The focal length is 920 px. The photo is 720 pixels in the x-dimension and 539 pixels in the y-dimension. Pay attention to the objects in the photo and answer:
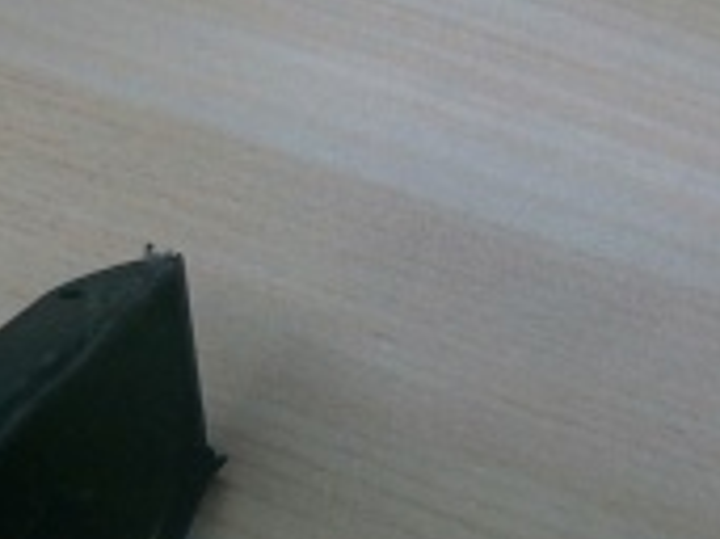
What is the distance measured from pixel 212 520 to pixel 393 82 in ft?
0.191

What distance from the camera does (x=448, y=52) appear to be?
0.123 meters

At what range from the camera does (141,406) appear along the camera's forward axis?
0.079 m

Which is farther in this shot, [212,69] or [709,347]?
[212,69]

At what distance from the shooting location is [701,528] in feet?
0.300

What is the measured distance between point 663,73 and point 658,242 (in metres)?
0.025

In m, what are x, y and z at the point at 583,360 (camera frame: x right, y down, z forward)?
(0.025, 0.010, 0.101)

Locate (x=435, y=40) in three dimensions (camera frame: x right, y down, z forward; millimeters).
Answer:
(10, -31, 124)

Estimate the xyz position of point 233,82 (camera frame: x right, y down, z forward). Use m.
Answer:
(-0.016, -0.025, 0.126)

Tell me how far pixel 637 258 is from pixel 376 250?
31 millimetres

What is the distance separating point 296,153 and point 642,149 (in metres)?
0.044

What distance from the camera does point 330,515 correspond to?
99 mm

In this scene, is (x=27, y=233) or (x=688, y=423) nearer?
(x=688, y=423)

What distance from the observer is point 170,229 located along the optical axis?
118 mm

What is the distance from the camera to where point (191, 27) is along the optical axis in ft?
0.430

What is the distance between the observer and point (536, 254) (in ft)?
0.354

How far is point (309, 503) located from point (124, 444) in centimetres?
2.9

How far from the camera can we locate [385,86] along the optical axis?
122 mm

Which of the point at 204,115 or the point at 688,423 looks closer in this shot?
the point at 688,423

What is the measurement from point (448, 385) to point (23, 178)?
6.1 cm

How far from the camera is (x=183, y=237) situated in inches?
4.60
